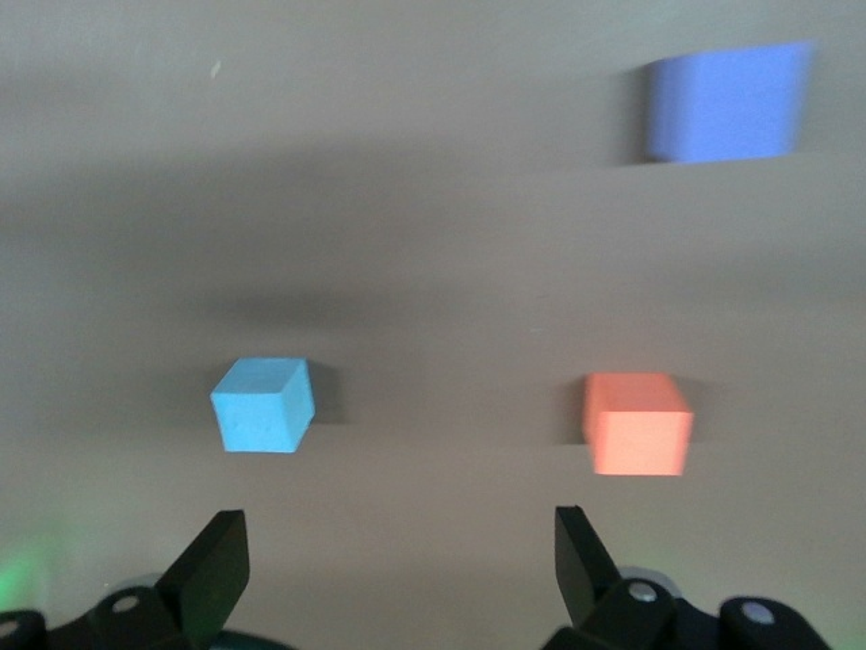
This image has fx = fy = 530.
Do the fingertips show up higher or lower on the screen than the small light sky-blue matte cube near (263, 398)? Lower
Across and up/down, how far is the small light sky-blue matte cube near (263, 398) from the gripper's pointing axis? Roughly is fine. 0.13 m left and 0.03 m down
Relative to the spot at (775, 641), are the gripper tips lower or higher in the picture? Higher
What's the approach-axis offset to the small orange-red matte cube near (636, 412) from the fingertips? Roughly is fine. 0.23 m
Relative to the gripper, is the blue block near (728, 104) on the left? No
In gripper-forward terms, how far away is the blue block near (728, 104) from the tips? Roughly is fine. 0.16 m
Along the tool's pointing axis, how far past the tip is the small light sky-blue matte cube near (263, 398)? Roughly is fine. 0.26 m
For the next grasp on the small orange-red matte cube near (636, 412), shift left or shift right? Right
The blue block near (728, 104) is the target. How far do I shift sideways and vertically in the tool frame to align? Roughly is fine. 0.18 m right and 0.17 m up
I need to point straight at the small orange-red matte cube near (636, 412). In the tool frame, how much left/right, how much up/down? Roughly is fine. 0.17 m right and 0.03 m down
